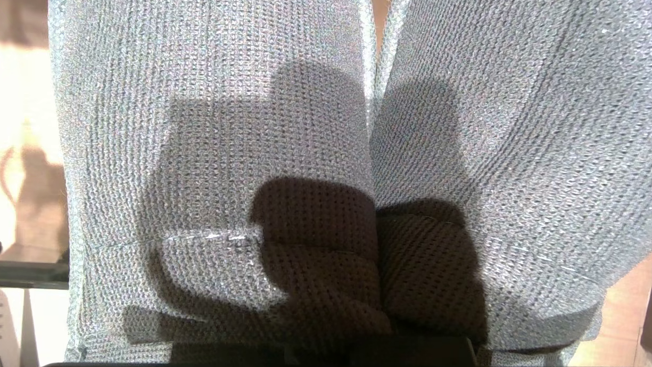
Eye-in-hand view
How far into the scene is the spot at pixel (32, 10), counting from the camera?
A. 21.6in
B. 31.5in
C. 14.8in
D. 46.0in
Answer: A
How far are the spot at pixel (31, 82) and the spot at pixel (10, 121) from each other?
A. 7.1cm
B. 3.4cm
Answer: A
